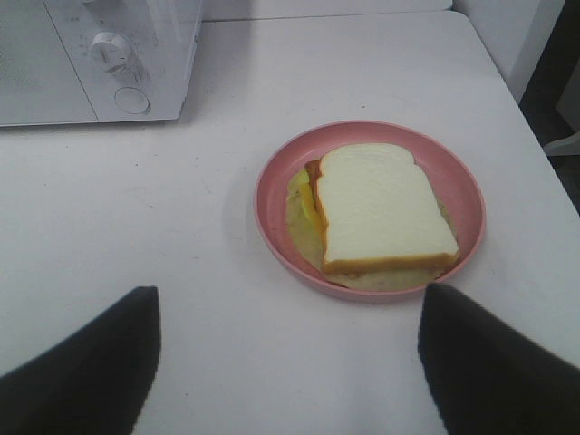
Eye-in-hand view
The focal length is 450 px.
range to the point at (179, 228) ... 44 cm.
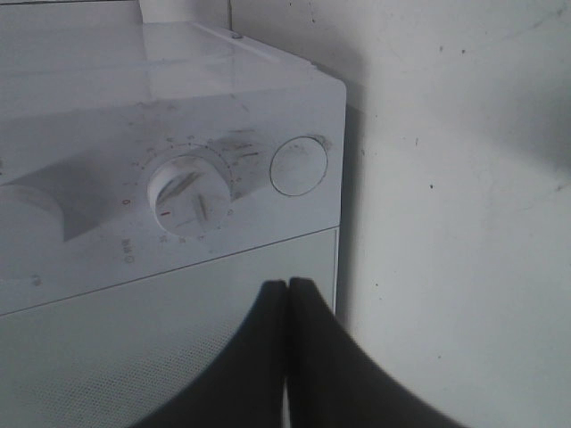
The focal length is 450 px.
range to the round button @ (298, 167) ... 24 cm.
